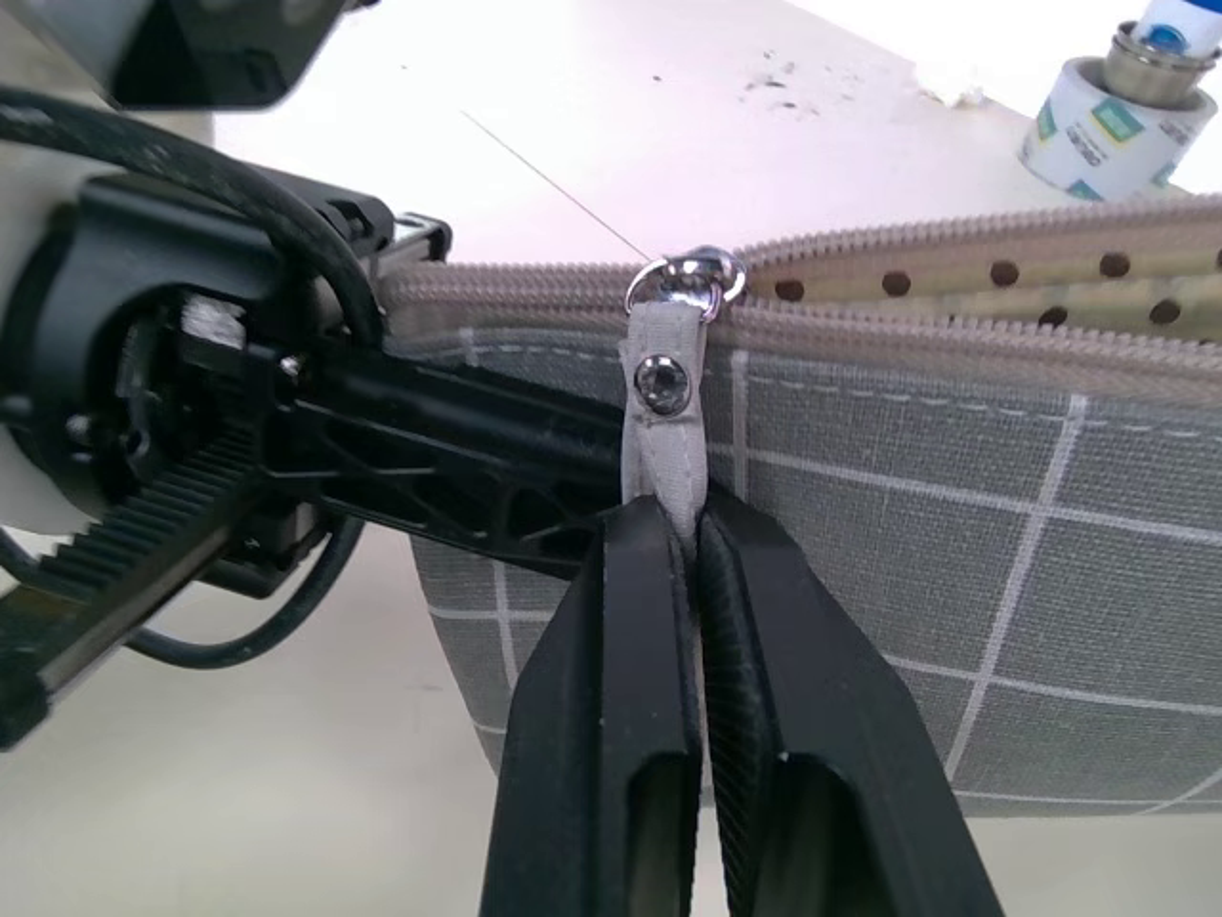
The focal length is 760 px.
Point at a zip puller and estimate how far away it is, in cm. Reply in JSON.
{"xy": [680, 295], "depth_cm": 9.0}
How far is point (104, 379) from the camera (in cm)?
10.2
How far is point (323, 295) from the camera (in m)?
0.103
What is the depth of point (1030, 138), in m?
0.506
